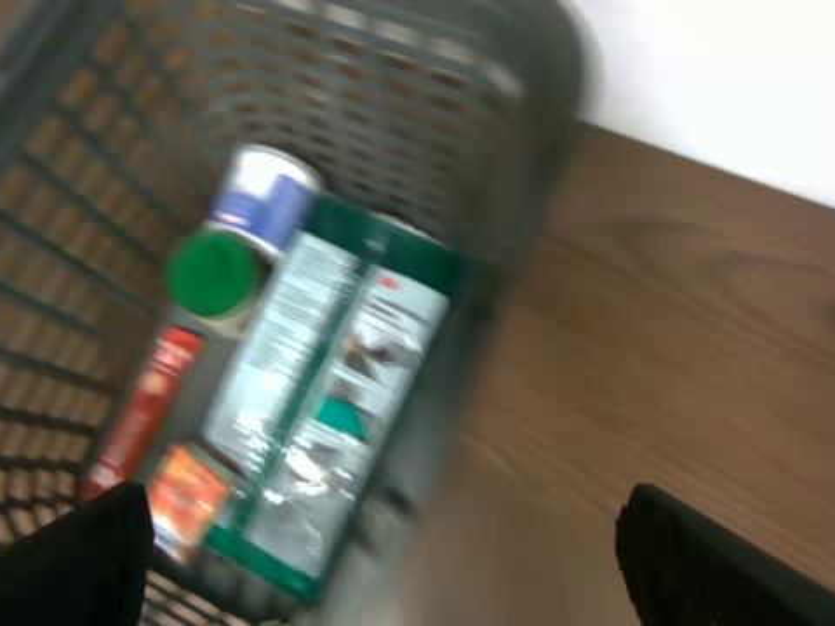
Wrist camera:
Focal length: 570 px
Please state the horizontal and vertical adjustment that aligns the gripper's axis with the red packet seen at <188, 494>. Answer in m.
left: 0.145 m / down: 0.239 m
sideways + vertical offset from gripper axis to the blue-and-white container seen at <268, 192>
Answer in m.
left: 0.092 m / down: 0.043 m
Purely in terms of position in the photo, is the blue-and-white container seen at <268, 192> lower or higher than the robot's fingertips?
higher
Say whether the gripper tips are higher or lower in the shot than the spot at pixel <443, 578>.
higher
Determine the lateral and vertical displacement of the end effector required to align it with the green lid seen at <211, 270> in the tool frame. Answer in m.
left: 0.130 m / down: 0.090 m
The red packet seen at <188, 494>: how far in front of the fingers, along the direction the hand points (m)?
0.252 m
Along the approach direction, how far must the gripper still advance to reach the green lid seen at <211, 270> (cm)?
33.5 cm
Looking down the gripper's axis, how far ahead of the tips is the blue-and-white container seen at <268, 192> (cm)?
39.0 cm
